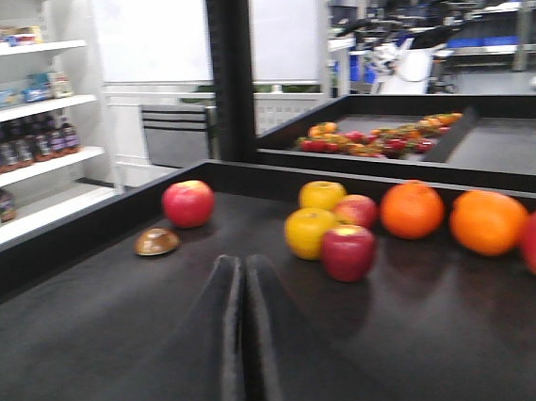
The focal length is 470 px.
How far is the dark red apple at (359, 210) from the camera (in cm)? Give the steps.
Physical span ≈ 6.7 cm
Opposite edges: (336, 205), (377, 214)
Span in the image = √((377 - 336)² + (214 - 205)²) = 42 px
Distance from the camera = focal length · physical span / span in the image = 470 · 6.7 / 42 = 75.0 cm
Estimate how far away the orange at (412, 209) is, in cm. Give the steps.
Physical span ≈ 9.5 cm
Opposite edges: (382, 220), (441, 200)
Span in the image = √((441 - 382)² + (220 - 200)²) = 62 px
Distance from the camera = focal length · physical span / span in the image = 470 · 9.5 / 62 = 72.0 cm
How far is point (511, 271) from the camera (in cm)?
65.0
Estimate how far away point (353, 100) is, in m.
1.67
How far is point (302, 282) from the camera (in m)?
0.67
